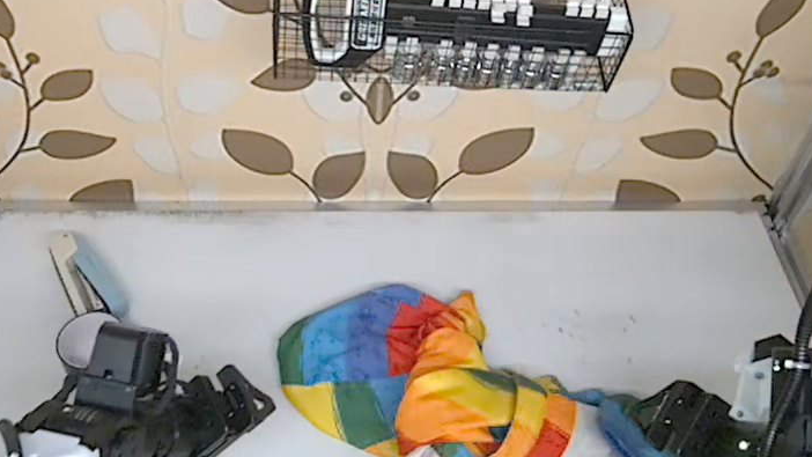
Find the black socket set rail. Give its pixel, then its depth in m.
(460, 31), 0.850 m
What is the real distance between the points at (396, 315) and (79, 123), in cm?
50.0
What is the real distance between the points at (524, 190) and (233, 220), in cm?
42.6
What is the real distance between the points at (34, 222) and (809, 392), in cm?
99.2
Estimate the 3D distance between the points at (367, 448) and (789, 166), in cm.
74.1
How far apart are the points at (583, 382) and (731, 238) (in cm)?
35.1
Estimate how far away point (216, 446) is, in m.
0.786
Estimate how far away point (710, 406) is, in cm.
74.8
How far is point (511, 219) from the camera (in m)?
1.216
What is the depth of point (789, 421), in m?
0.656
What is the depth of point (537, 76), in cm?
90.0
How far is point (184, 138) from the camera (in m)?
1.171
